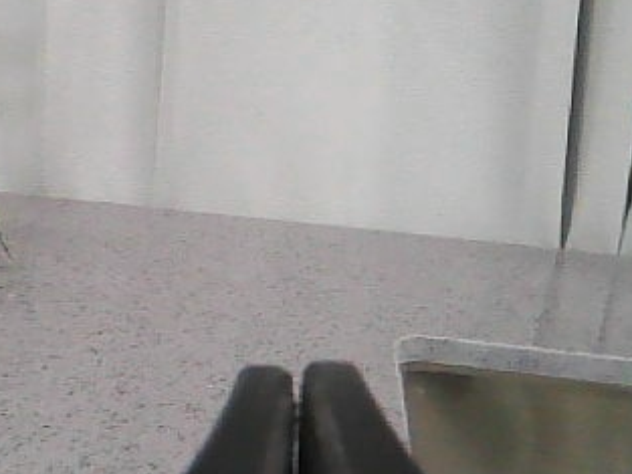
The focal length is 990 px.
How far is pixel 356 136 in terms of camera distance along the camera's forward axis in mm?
666

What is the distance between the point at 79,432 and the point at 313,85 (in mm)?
329

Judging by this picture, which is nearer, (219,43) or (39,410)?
(39,410)

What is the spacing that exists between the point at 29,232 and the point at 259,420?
531 mm

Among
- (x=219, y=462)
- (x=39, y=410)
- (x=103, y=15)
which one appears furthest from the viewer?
(x=103, y=15)

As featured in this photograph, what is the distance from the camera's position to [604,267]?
655mm

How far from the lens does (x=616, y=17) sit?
2.093 feet

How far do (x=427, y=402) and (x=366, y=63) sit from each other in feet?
0.847

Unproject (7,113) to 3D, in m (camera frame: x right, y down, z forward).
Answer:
(-0.212, -0.084, 0.671)

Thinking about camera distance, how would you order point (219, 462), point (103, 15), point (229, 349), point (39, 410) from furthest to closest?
point (103, 15) > point (229, 349) > point (39, 410) > point (219, 462)

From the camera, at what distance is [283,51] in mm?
646

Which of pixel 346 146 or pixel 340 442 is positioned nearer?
pixel 340 442

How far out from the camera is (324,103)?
2.161 feet

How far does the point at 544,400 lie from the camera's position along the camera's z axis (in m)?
0.511

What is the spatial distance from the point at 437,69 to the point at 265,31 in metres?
0.114

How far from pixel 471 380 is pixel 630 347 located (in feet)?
0.293

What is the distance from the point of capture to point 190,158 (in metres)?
0.668

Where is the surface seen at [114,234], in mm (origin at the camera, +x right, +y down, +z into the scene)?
(-126, -1, 615)

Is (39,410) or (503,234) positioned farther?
(503,234)

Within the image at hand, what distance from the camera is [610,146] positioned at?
0.664 metres

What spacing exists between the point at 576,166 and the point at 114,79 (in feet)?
1.018

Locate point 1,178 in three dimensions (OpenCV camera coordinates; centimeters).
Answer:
(-21.9, -4.0, 68.1)

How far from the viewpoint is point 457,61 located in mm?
650
